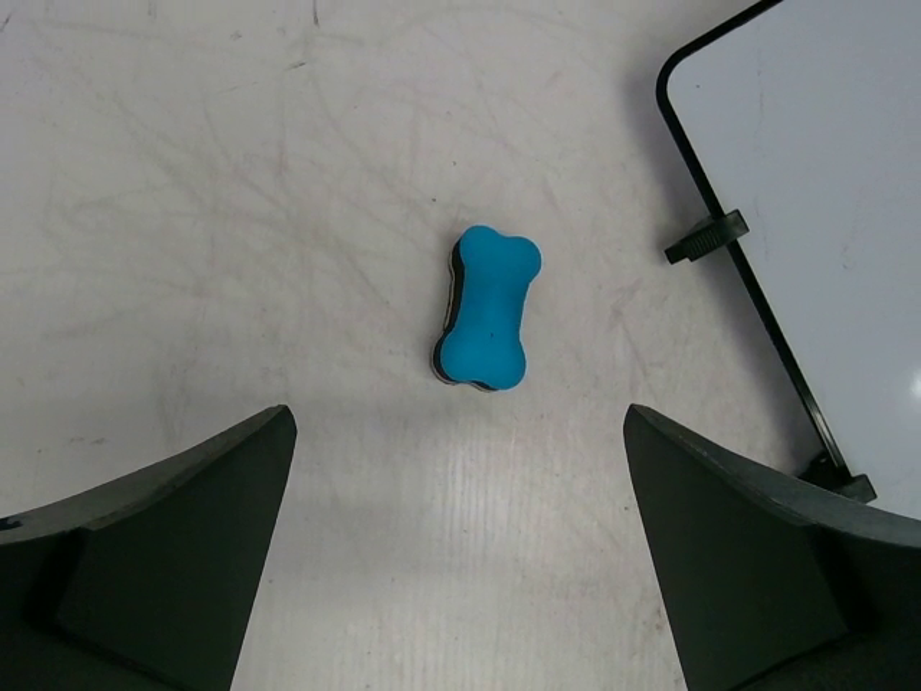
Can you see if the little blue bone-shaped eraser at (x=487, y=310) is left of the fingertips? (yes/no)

No

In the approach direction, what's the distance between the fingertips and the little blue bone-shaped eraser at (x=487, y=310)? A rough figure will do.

That'd be 9 cm.

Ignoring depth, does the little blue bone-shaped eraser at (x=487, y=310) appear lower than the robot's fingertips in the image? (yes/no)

No.

